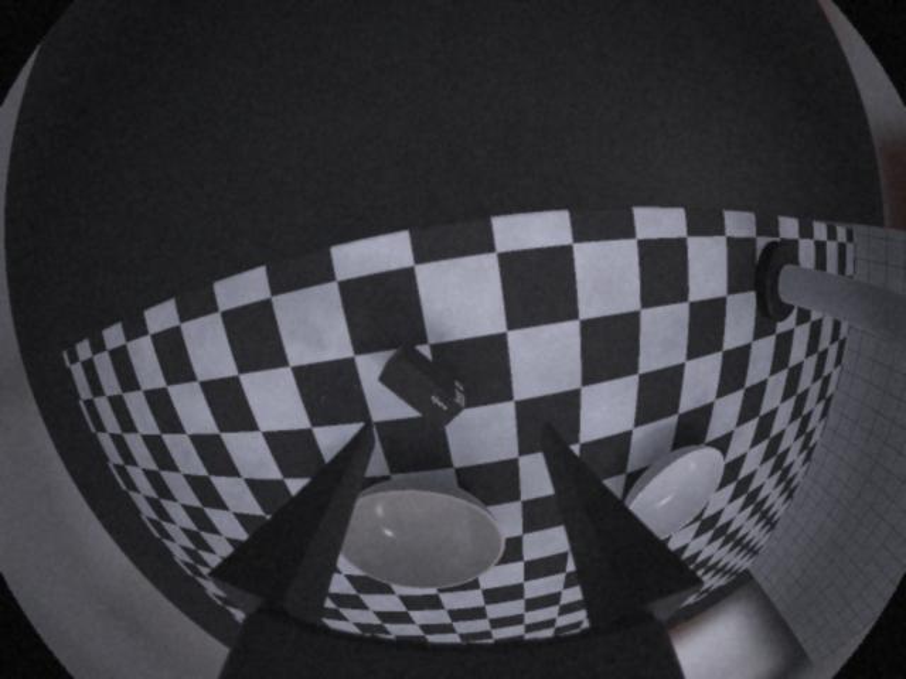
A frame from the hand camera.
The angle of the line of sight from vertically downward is 16°.
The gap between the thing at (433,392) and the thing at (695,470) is 19.6 centimetres.
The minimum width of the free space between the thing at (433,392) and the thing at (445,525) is 4.6 centimetres.
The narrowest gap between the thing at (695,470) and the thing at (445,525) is 12.5 centimetres.
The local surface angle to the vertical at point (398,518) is 88°.
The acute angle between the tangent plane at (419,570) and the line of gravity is 27°.
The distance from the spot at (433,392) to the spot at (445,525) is 16.9 centimetres.
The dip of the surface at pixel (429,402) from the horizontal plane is 0°.
